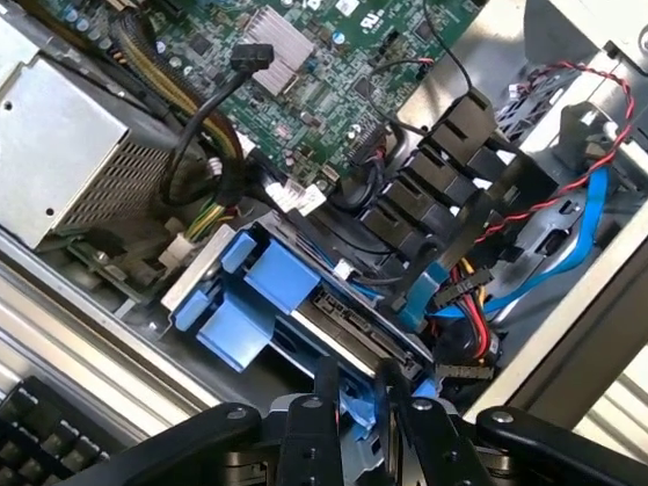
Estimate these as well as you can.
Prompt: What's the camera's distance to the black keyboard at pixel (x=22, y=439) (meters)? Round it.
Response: 0.33 meters.

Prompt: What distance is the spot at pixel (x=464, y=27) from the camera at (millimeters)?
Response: I'd estimate 330 millimeters.

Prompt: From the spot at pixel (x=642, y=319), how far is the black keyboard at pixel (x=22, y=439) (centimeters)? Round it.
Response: About 40 centimeters apart.

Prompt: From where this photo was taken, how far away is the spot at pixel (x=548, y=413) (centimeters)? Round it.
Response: About 20 centimeters from the camera.

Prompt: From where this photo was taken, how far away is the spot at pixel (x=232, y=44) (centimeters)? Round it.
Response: I'd say 32 centimeters.

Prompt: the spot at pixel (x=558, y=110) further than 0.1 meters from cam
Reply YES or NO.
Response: YES

